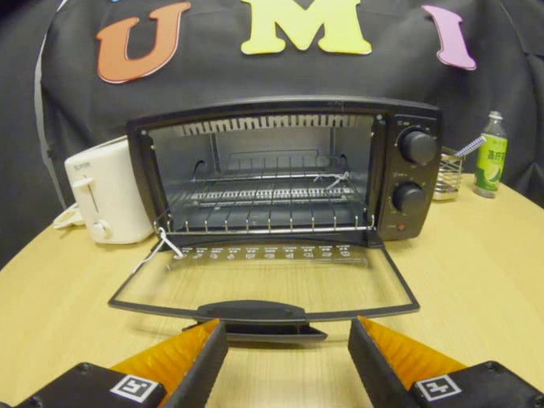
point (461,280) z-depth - 21.6 cm
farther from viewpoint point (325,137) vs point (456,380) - point (325,137)
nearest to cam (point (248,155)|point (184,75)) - point (248,155)
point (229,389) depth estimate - 13.8 cm
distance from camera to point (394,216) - 26.0 cm
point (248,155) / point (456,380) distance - 44.0 cm
